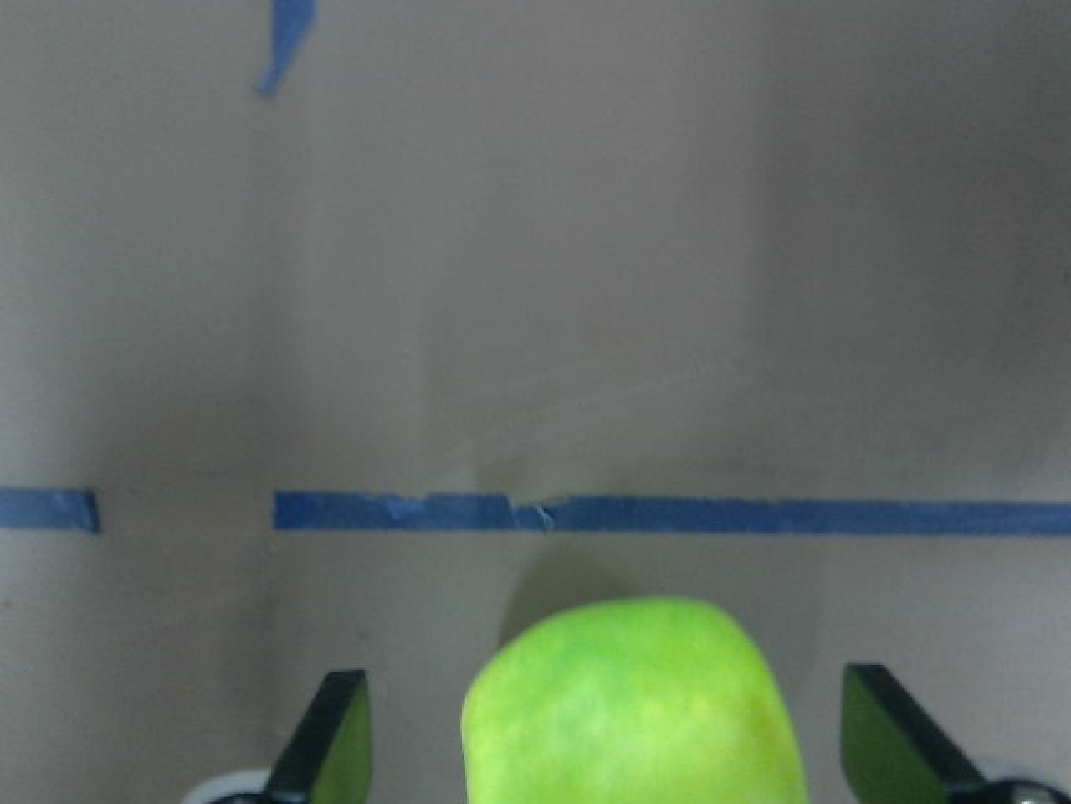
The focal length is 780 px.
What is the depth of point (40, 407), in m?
0.187
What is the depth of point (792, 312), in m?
0.206
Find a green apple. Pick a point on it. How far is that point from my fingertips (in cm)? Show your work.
Where the fingertips would meet: at (600, 683), depth ~ 16.0 cm
Green apple: at (641, 699), depth ~ 17.5 cm
Ahead = object depth - fingertip depth = 17.5 - 16.0 = 1.5 cm
Right of the fingertips ~ 1.1 cm
Down from the fingertips ~ 0.9 cm
Straight-line distance = sqrt(ahead**2 + right**2 + down**2) = sqrt(1.5**2 + 1.1**2 + 0.9**2) = 2.1 cm
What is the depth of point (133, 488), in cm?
19.3
